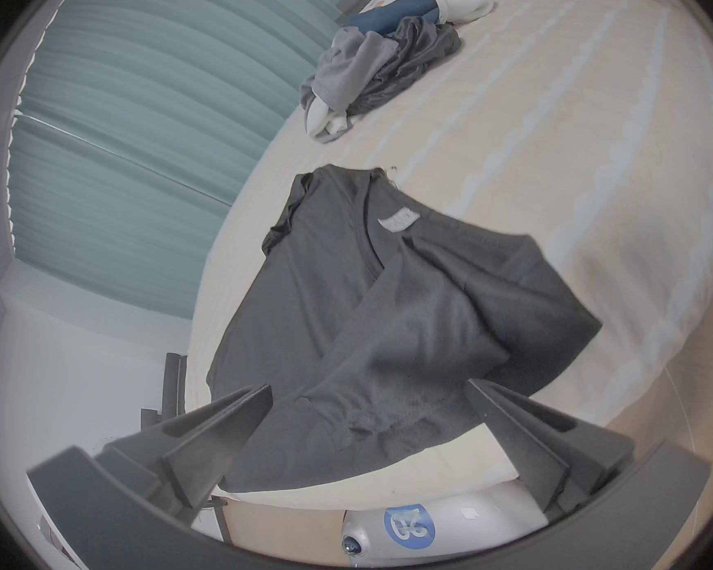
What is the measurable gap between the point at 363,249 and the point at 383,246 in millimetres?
22

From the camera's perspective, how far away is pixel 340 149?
0.317 meters

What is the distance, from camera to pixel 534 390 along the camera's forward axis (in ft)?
0.260

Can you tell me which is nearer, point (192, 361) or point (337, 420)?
point (337, 420)

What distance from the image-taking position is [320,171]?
1.009 feet

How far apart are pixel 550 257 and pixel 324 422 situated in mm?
207

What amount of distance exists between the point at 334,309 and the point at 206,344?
680mm

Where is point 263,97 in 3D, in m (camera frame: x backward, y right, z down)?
(-1.033, -0.622, -1.223)

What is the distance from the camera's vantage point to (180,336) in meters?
2.008

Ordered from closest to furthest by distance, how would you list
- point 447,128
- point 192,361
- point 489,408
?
1. point 489,408
2. point 447,128
3. point 192,361

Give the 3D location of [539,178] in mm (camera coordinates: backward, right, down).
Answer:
(-102, 121, -70)

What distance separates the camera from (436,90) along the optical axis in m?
0.197

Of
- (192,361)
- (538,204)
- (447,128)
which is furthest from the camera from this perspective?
(192,361)

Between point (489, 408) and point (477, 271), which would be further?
point (477, 271)

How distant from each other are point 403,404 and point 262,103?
1713 millimetres

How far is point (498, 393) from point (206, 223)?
2020 millimetres

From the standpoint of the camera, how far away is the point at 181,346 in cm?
195.8

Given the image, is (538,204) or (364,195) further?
(364,195)

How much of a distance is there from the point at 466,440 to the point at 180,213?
205.6cm

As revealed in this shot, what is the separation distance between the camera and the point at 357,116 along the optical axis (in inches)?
12.19

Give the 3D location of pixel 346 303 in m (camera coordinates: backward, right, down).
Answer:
(-0.195, -0.010, 0.017)

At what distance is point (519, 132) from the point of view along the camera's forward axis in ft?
0.385

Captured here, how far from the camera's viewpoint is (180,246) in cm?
154.8
